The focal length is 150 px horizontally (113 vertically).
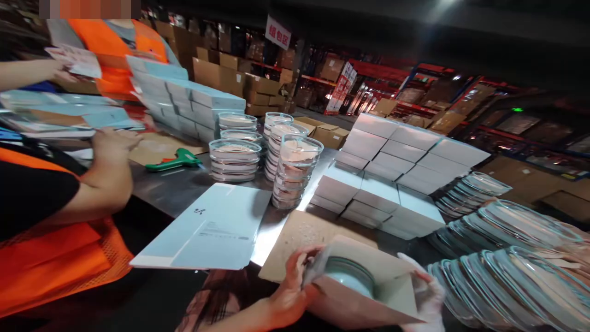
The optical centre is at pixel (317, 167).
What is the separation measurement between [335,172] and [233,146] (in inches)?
16.02

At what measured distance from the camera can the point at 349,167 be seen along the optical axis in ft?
2.047

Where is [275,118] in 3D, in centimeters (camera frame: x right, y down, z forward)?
(-18.7, -29.0, 65.5)

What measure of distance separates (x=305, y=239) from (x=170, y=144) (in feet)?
2.717

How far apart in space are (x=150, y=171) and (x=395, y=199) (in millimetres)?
884

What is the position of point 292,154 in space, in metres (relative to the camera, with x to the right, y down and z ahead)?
(-0.068, -0.048, 0.404)

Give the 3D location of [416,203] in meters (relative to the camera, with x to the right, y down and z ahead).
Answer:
(0.342, 0.162, 0.499)

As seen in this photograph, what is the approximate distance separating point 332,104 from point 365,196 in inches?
329.25

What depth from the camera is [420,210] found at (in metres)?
0.466

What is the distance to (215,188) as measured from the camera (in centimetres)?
50.0

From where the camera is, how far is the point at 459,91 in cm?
549.3

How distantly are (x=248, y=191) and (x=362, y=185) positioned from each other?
40.6cm

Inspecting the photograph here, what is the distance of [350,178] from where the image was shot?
54.1 centimetres

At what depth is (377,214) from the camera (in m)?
0.520

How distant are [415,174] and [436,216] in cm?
19.4

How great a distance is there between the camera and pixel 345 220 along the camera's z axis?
1.969 ft

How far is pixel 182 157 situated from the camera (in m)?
0.628

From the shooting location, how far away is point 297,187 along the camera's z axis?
0.504 m
